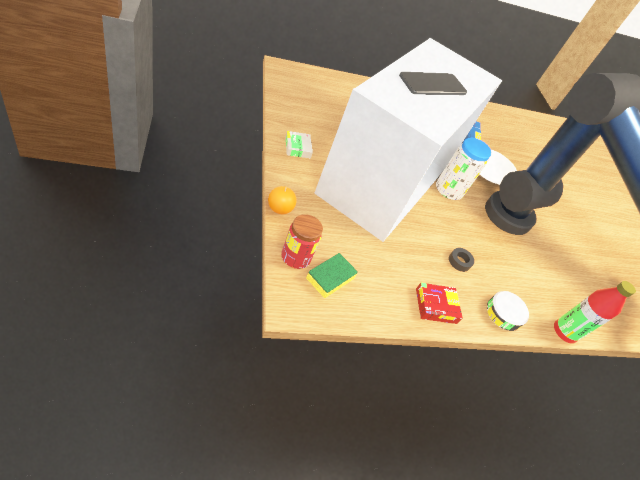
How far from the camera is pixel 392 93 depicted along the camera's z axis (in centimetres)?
92.4

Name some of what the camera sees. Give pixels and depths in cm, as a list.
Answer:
- phone (432,83): 97.6 cm

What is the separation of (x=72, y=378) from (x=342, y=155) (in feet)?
4.15

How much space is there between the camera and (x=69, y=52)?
1747mm

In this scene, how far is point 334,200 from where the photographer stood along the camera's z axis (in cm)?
108.8

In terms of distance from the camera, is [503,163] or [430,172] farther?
[503,163]

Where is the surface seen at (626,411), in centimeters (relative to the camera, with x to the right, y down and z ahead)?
(140.9, 78.8, 213.8)

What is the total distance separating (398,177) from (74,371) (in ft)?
4.41

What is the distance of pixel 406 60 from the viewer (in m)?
1.03

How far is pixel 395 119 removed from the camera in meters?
0.88

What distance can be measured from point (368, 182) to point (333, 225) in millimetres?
133

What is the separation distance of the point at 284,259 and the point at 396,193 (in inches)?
10.68

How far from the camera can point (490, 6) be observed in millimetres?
4945

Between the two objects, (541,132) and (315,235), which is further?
(541,132)

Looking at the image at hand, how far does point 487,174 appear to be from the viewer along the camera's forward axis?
1346mm

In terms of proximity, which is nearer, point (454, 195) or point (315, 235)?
point (315, 235)

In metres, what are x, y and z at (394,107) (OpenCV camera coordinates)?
(0.143, -0.255, 0.894)

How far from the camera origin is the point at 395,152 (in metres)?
0.92
